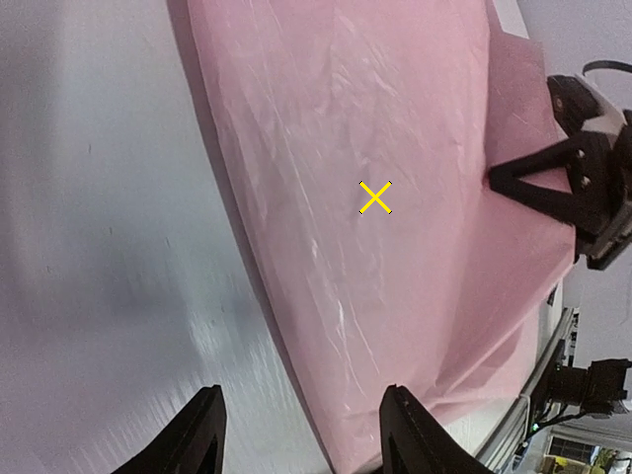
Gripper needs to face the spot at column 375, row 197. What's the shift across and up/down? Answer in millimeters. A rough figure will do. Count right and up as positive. 34, 30
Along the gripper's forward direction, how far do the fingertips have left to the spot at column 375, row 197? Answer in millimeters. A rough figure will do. 96
